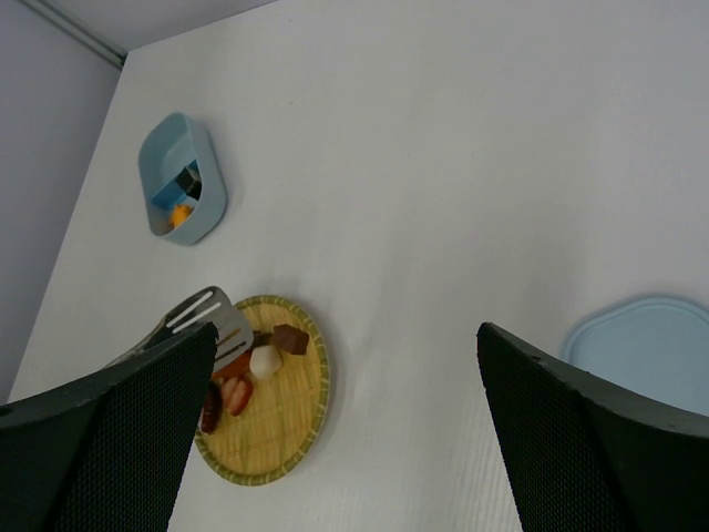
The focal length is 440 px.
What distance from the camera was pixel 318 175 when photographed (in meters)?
0.481

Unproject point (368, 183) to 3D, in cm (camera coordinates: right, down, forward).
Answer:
(1.4, -8.8, 44.4)

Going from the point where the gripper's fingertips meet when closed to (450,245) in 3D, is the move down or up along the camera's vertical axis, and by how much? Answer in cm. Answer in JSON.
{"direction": "up", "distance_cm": 4.1}

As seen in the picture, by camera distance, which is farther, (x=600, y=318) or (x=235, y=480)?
(x=235, y=480)

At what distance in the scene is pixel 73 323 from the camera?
0.655m

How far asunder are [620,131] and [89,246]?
2.409 ft

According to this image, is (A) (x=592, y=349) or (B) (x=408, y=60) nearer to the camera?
(A) (x=592, y=349)

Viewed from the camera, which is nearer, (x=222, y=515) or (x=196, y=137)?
(x=222, y=515)

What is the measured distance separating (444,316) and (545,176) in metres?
0.141

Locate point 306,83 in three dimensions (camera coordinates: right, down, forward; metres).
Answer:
(-0.059, -0.230, 0.534)

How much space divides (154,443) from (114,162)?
29.53 inches

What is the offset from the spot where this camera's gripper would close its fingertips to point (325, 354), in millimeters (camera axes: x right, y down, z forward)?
(-22, 56, 241)

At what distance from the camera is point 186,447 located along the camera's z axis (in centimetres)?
12.4

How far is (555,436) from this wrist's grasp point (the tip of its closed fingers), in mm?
75

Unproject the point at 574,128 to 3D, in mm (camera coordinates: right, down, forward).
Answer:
(181, -116, 353)

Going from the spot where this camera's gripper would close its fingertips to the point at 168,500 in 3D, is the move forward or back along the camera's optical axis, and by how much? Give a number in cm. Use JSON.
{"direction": "back", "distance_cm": 3.7}

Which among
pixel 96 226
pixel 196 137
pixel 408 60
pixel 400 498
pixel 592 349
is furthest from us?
pixel 96 226

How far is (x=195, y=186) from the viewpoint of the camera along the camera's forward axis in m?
0.524

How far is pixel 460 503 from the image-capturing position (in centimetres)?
31.9

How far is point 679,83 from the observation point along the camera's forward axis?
32.2 cm

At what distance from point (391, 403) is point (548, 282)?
0.529 ft

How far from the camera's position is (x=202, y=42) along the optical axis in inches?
27.22

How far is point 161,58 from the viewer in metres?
0.745

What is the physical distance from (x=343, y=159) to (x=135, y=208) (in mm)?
368

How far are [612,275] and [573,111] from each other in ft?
0.471

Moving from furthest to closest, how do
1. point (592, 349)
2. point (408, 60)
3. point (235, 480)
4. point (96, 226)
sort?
point (96, 226)
point (408, 60)
point (235, 480)
point (592, 349)

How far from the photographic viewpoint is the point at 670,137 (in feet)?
1.034
